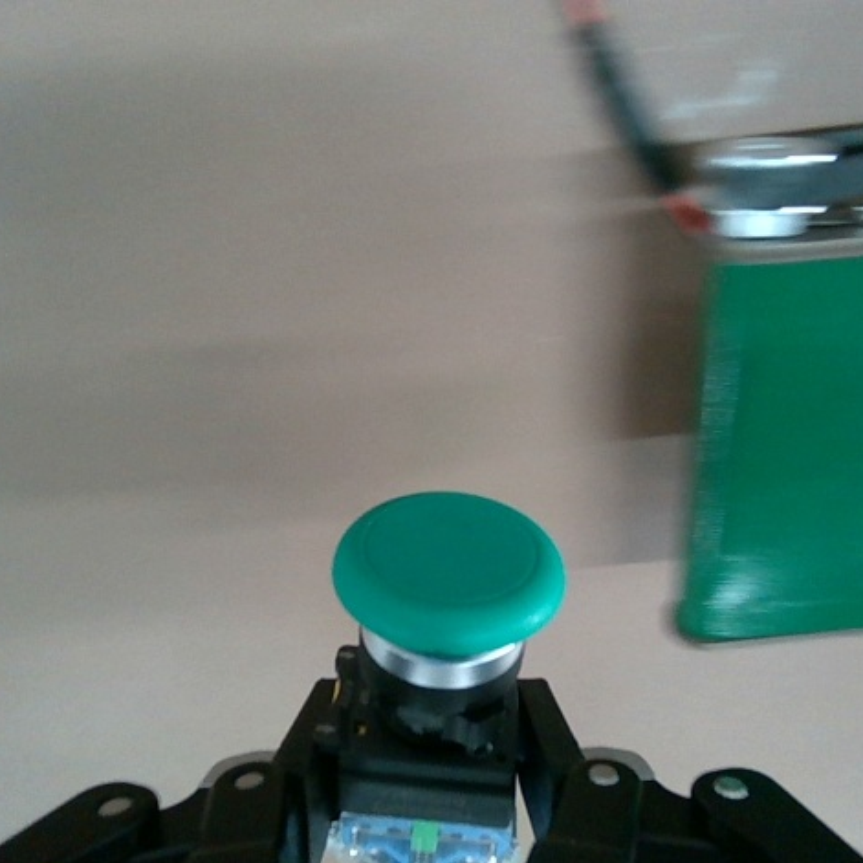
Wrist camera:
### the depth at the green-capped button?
I'd estimate 11.3 cm.

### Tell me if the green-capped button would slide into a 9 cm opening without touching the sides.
yes

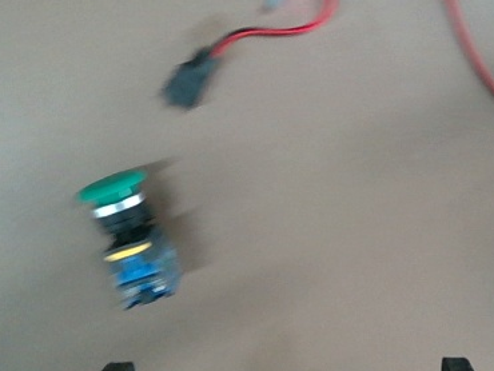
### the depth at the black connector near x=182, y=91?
I'd estimate 31.1 cm.

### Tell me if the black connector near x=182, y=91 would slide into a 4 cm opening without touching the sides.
yes

